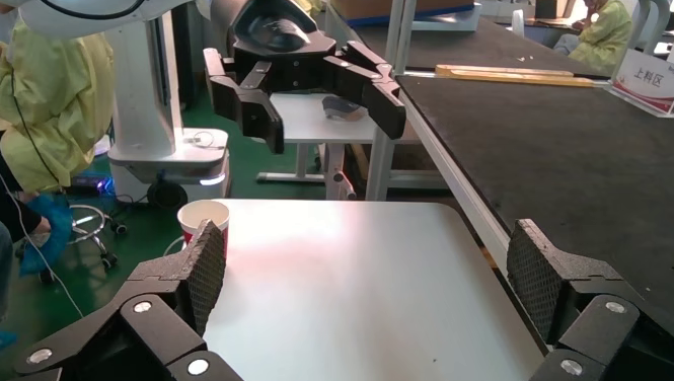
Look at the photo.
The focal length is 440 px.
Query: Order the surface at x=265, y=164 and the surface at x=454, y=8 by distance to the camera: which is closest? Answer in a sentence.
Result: Comparing the surface at x=265, y=164 with the surface at x=454, y=8, the nearer to the camera is the surface at x=454, y=8.
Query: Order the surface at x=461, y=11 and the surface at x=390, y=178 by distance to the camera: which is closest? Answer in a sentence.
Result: Comparing the surface at x=461, y=11 with the surface at x=390, y=178, the nearer to the camera is the surface at x=390, y=178.
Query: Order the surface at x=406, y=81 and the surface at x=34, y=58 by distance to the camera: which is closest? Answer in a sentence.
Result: Comparing the surface at x=406, y=81 with the surface at x=34, y=58, the nearer to the camera is the surface at x=406, y=81.
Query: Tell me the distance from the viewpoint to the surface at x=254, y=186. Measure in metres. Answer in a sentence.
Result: The camera is separated from the surface at x=254, y=186 by 2.37 meters.
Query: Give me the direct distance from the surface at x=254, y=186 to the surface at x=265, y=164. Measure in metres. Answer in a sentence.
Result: The distance from the surface at x=254, y=186 to the surface at x=265, y=164 is 0.25 meters.
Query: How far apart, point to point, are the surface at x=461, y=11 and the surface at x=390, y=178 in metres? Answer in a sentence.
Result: The 3D distance between the surface at x=461, y=11 and the surface at x=390, y=178 comes to 0.80 meters.
